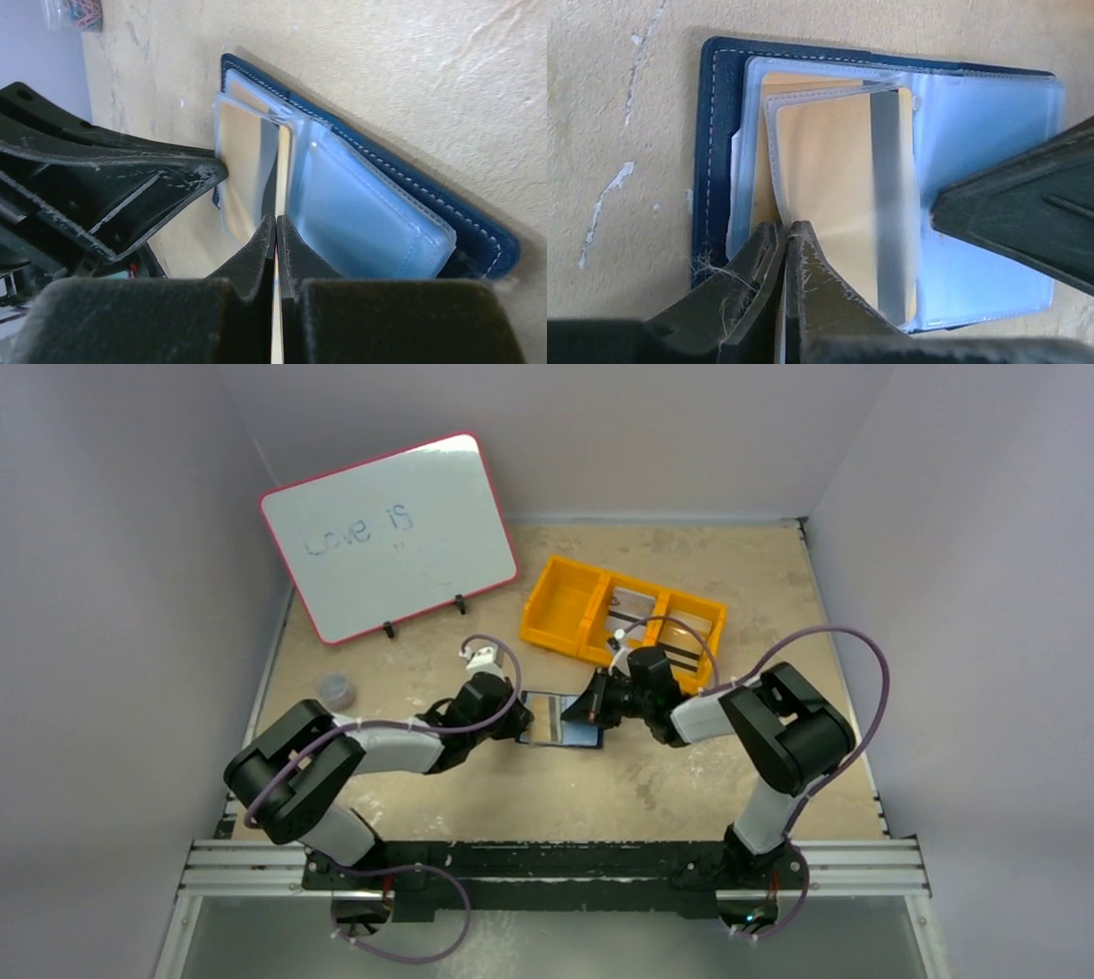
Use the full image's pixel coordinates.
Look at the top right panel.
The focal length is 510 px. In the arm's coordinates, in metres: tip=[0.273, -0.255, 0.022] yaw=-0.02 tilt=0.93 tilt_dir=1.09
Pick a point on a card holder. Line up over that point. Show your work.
Card holder: pixel (713, 144)
Going straight down, the gripper lands at: (764, 226)
Error right in the image ≈ -0.019 m
Error up in the image ≈ 0.026 m
Image right, in the arm's axes = (cos(yaw), sin(yaw)) = (cos(-0.02), sin(-0.02)) = (1.000, -0.020)
Image up, in the arm's axes = (-sin(yaw), cos(yaw)) = (0.020, 1.000)
Move = error right * image right + error up * image up = -0.019 * (1.000, -0.020) + 0.026 * (0.020, 1.000) = (-0.018, 0.026) m
Target = tip + move = (0.273, -0.255) + (-0.018, 0.026) = (0.255, -0.229) m
Distance to move = sqrt((-0.018)^2 + 0.026^2) = 0.032 m
Lined up before moving (within 0.02 m)? 0.032 >= 0.02, so no
